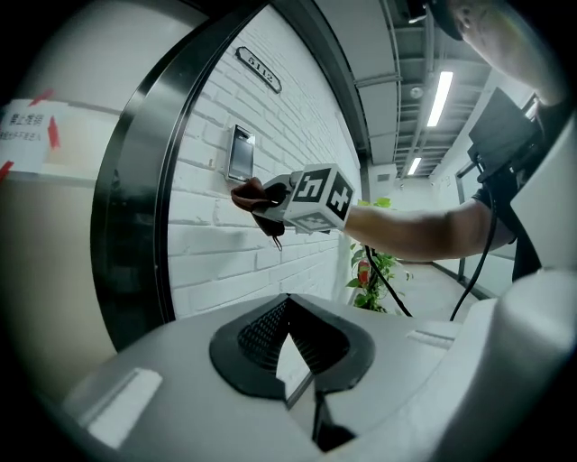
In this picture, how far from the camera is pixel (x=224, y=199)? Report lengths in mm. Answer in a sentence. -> I'd estimate 311 millimeters.
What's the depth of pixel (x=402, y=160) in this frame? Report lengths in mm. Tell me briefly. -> Looks like 3012 millimeters.
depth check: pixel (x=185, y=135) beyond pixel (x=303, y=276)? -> No
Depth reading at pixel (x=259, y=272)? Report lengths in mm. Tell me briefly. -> 409 millimeters, roughly.
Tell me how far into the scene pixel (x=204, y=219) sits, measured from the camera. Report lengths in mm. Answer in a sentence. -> The camera is 270 millimeters from pixel (x=204, y=219).
